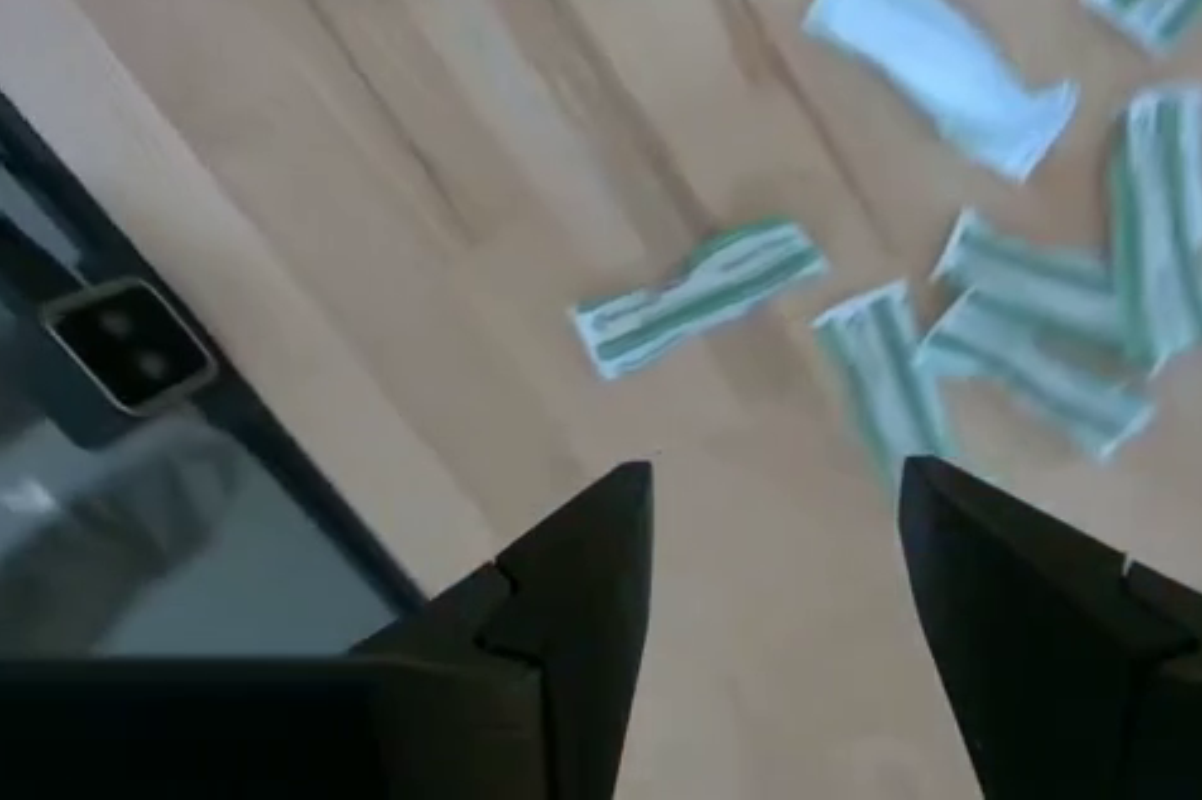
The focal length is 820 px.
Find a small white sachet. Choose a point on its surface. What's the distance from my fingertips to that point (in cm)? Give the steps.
Where the fingertips would meet: pixel (772, 491), depth ≈ 10.9 cm
Small white sachet: pixel (880, 16), depth ≈ 24.6 cm
Ahead = object depth - fingertip depth = 24.6 - 10.9 = 13.7 cm
Right of the fingertips ≈ 4.6 cm
Down from the fingertips ≈ -12.0 cm
Distance = √(ahead² + right² + down²) = √(13.7² + 4.6² + (-12.0)²) = 18.8 cm
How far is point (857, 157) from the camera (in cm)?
26.3
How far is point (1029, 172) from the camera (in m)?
0.261
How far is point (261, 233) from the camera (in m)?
0.285
